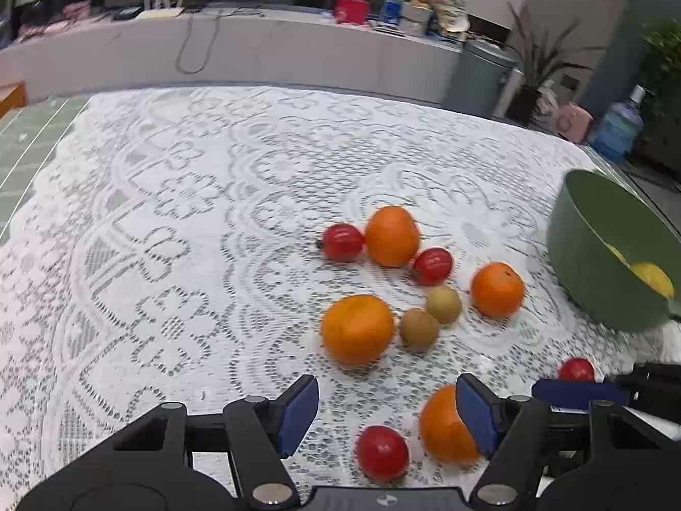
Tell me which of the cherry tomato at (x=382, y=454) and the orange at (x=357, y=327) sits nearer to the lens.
the cherry tomato
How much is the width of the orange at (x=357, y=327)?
45 mm
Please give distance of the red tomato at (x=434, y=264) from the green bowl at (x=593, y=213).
263 mm
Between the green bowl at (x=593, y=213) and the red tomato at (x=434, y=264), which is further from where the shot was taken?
the green bowl
